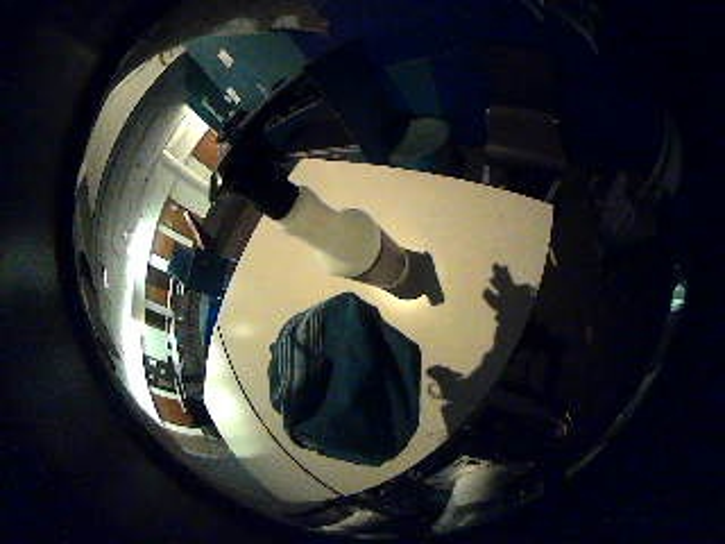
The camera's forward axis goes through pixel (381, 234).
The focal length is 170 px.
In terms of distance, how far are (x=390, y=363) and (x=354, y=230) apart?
0.196 metres

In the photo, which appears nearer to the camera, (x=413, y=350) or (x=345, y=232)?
(x=345, y=232)

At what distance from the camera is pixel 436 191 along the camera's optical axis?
32.4 cm

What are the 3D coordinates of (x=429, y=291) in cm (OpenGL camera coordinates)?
(7.1, -9.8, -25.1)

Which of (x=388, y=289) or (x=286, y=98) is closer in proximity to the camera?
(x=388, y=289)

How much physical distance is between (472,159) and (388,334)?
1.430 metres

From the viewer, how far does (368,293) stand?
29.2 cm

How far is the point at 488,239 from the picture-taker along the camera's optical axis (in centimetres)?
24.5

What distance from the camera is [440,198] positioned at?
0.313 meters

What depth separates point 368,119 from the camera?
103.6 cm

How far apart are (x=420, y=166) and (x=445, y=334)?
99.1cm

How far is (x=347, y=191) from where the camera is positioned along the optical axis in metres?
0.433

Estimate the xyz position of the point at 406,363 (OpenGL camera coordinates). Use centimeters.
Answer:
(3.1, -18.7, -19.5)

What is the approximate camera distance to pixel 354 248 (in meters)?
0.161

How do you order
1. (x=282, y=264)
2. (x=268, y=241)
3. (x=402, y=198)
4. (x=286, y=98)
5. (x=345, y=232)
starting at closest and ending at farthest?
(x=345, y=232)
(x=402, y=198)
(x=282, y=264)
(x=268, y=241)
(x=286, y=98)

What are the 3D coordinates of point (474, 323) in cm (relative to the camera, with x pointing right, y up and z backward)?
(12.8, -13.4, -20.4)

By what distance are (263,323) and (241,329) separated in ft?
0.526

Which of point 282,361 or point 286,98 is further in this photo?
point 286,98

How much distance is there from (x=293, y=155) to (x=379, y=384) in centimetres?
193.6

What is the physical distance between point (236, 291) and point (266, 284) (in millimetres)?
232

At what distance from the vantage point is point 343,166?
19.51 inches

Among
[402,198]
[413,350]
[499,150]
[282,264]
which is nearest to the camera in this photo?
[413,350]

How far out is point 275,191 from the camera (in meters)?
0.101
